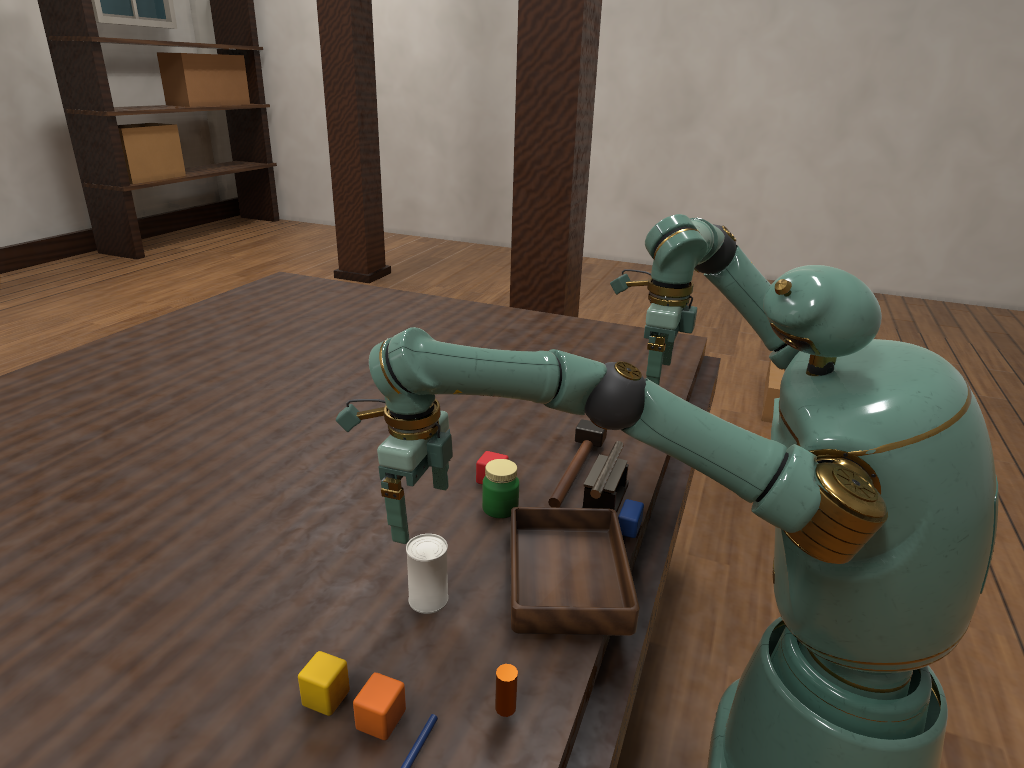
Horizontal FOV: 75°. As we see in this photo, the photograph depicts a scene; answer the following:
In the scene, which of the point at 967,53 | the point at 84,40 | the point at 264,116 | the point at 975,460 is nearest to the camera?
the point at 975,460

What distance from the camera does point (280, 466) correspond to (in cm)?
132.1

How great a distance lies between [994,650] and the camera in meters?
1.961

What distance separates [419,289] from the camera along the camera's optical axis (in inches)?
195.60

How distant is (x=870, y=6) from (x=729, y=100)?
40.98 inches

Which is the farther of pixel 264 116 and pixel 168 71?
pixel 264 116

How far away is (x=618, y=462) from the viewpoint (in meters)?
1.250

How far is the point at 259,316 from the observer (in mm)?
2094

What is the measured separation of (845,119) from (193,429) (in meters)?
5.060

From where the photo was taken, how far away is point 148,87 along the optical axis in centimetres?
619.4

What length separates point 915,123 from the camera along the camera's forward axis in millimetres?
4717

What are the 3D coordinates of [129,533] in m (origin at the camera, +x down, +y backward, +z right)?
(0.252, -1.122, -0.645)

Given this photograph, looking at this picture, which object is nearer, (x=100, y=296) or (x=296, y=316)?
(x=296, y=316)

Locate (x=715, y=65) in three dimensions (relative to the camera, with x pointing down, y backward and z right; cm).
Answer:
(-240.9, -502.8, 153.9)

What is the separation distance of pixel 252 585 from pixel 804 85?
524.6 centimetres

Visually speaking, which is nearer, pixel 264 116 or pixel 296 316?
pixel 296 316

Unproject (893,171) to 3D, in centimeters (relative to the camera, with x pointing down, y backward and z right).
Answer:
(-155.9, -487.7, 279.9)

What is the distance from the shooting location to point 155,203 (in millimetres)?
6489

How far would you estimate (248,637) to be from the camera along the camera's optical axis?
0.927 m

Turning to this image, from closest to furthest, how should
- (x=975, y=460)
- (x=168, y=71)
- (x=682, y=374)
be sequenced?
(x=975, y=460) → (x=682, y=374) → (x=168, y=71)

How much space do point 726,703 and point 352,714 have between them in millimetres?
976

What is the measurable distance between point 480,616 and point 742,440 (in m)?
0.452

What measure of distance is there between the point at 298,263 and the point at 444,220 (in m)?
1.513
